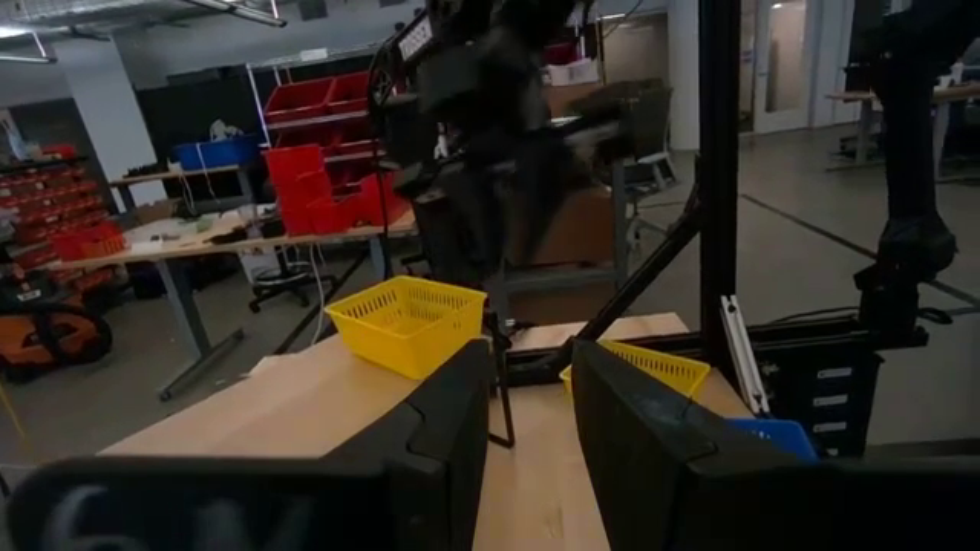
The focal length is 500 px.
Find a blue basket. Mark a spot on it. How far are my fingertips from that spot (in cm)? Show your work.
Where the fingertips would meet: pixel (539, 366), depth ≈ 11.0 cm
Blue basket: pixel (225, 152), depth ≈ 361.9 cm
Ahead = object depth - fingertip depth = 361.9 - 11.0 = 350.9 cm
Right of the fingertips ≈ -197.7 cm
Down from the fingertips ≈ -95.6 cm
Distance = sqrt(ahead^2 + right^2 + down^2) = sqrt(350.9^2 + (-197.7)^2 + (-95.6)^2) = 414.0 cm
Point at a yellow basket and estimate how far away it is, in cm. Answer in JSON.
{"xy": [414, 342], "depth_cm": 46.8}
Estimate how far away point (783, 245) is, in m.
3.427
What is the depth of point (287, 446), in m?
0.409
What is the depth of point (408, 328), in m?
0.617
